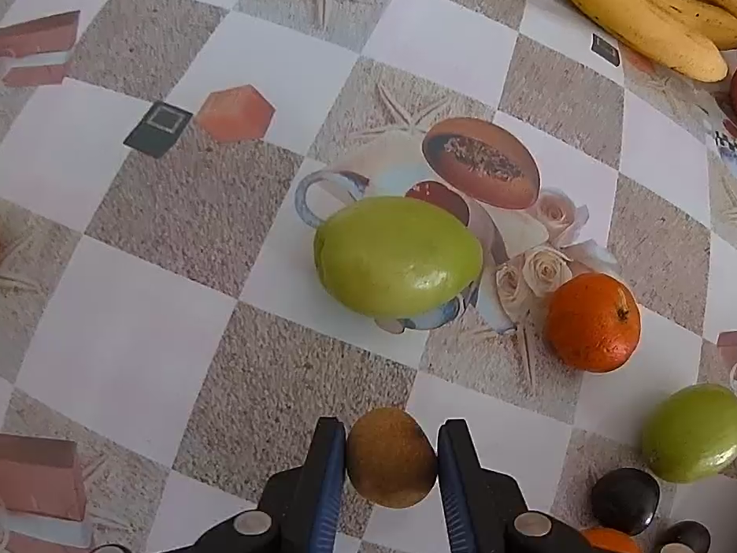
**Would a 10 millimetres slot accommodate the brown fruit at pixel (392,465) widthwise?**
nope

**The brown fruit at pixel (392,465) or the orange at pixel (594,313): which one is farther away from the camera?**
the orange

